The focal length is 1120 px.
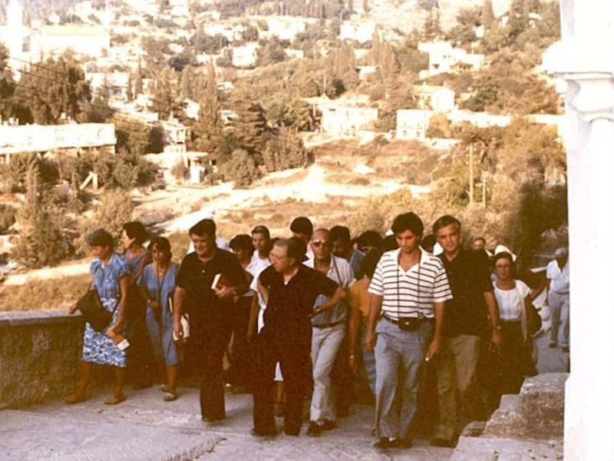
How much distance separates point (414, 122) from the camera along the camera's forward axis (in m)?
28.1

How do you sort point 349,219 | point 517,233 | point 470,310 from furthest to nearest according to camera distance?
point 349,219 → point 517,233 → point 470,310

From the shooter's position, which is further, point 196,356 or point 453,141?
point 453,141

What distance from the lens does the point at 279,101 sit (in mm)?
30363

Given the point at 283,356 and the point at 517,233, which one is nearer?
the point at 283,356

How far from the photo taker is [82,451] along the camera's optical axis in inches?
259

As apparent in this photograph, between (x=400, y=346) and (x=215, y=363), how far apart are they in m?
1.37

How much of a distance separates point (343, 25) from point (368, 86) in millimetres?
3570

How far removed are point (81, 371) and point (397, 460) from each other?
2.97 meters

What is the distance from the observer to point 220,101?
102 ft

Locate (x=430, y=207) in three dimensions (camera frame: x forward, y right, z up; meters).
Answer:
(25.92, 2.85, 0.54)

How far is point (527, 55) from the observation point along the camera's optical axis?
1056 inches

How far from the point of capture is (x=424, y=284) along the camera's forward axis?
6684mm

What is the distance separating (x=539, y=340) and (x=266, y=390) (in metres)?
7.09

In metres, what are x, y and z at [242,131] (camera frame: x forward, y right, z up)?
(30.63, -1.75, 2.70)

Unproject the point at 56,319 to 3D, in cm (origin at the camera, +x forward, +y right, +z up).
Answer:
(842, -188, -67)

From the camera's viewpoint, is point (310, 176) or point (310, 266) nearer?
point (310, 266)

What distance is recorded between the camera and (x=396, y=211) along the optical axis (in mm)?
26318

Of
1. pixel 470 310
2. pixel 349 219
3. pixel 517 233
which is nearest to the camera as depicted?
pixel 470 310

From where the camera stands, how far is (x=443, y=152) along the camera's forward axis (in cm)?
2672

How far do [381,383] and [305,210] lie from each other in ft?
73.6

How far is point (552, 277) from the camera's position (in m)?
11.8

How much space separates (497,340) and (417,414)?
0.75m
